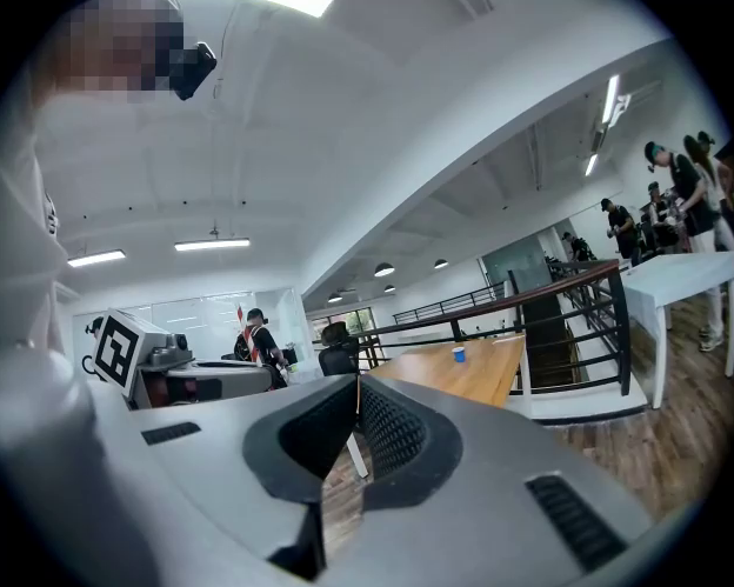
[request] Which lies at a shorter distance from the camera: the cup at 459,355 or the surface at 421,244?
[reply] the cup at 459,355
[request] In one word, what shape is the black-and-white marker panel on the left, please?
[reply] Square
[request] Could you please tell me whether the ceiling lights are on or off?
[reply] The ceiling lights are on.
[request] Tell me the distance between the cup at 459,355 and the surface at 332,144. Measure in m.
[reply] 3.23 meters
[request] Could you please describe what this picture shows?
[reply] A fisheye view over a grey gripper shows a bright white room with a wooden table, dark railings and several people standing in the background.
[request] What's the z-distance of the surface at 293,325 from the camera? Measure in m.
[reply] 4.14 meters
